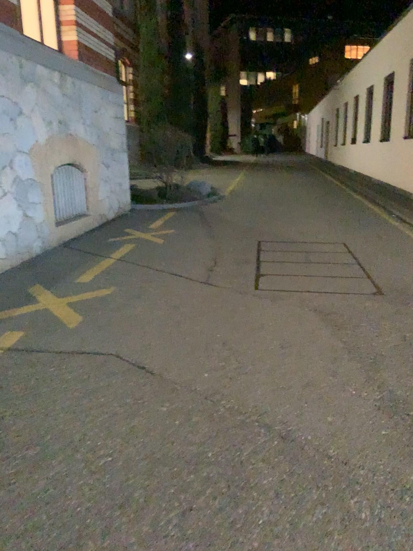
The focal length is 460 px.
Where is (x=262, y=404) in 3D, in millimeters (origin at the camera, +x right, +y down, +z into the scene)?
(310, 738, 2498)

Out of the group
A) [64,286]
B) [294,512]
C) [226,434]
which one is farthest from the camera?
[64,286]

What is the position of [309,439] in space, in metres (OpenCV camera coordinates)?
(0.50, 0.82, 2.20)

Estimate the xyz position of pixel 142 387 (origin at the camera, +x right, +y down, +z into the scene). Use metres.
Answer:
(-0.37, 0.69, 2.66)

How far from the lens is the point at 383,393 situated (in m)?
2.59

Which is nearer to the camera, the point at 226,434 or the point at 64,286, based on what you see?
the point at 226,434

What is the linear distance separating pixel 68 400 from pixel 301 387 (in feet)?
4.33

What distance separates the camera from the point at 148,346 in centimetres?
317

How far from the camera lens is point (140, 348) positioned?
3141 mm

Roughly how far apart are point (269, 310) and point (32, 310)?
1.98m

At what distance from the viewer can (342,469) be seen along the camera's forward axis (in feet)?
6.56

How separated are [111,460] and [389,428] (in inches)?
53.6

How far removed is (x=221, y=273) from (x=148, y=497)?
10.2 feet

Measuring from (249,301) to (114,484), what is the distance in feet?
7.67

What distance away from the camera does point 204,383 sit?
271 cm

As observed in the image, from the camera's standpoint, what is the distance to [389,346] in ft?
10.5

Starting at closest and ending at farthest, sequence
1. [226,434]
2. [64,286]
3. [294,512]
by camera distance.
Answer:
[294,512]
[226,434]
[64,286]

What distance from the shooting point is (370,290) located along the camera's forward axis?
432cm

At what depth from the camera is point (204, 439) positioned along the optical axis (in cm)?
221

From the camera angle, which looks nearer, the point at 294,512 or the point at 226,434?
the point at 294,512

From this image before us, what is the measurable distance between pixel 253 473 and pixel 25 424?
1178 mm

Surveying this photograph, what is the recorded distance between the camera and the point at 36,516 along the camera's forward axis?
1741mm
